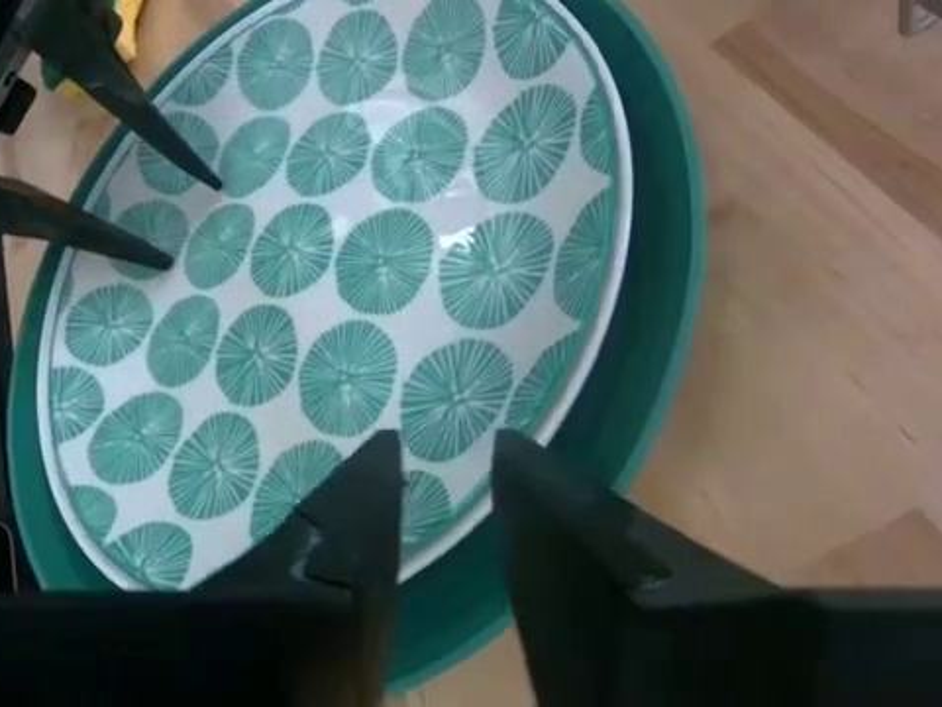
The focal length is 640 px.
Tell me the sideways distance I'd have to cover to line up with the teal-patterned plate near (385, 293). Answer in a sentence. -> That's 2 cm left.
I'd like to know the vertical offset, gripper frame, from my fingers' line to the teal-green dish near (456, 611). Answer in a sentence. -> Jog 5 cm down.
gripper pushed 3.7 cm where it points... still short of the teal-green dish near (456, 611)? (yes/no) -> no
